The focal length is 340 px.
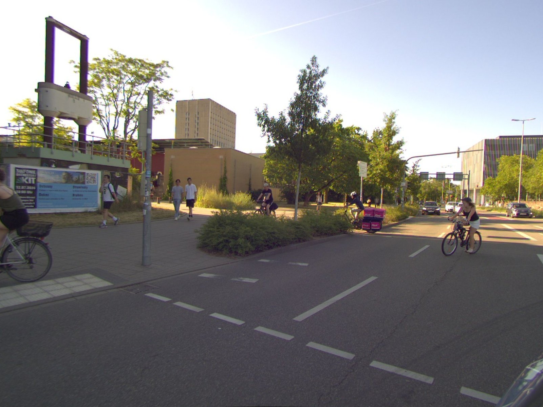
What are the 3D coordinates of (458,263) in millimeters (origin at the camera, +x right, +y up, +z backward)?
(4422, -1358, -8044)

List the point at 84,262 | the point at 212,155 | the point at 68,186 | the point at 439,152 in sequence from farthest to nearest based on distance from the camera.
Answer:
the point at 212,155 > the point at 439,152 > the point at 68,186 > the point at 84,262

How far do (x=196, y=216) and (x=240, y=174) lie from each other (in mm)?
22230

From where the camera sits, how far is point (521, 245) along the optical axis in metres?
11.6

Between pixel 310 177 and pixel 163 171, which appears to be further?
pixel 163 171

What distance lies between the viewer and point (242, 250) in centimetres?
843

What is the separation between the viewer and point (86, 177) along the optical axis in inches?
563

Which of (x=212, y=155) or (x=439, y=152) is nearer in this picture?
(x=439, y=152)

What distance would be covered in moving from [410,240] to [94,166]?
1427cm

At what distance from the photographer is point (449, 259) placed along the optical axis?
333 inches

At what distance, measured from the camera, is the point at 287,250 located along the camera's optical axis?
9471 mm

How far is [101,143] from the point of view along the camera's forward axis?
1859 cm

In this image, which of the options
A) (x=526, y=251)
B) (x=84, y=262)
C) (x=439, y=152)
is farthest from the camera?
(x=439, y=152)

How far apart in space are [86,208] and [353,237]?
11226mm

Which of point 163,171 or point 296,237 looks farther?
point 163,171

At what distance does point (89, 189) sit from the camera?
568 inches

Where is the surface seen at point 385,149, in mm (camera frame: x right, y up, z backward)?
(7326, 3343, -21741)

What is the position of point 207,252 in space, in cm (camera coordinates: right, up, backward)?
(-158, -118, -833)

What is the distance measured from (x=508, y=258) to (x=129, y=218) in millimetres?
12686

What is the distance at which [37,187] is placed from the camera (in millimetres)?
12719

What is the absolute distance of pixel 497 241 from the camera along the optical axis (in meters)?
12.4

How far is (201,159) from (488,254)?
31244 mm

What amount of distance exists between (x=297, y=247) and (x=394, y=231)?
7.68 metres
